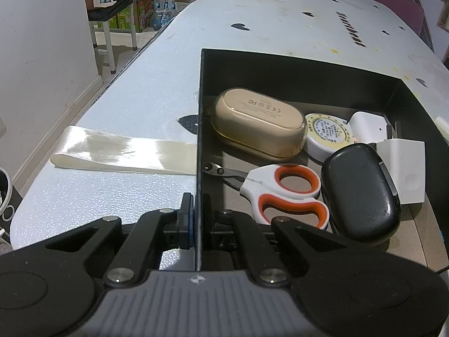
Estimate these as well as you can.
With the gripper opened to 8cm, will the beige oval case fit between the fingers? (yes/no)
Yes
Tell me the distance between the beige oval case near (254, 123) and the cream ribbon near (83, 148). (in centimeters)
About 13.0cm.
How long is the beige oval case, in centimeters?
I'd put the beige oval case at 7.1cm.
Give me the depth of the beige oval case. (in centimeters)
Looks like 17.5cm.
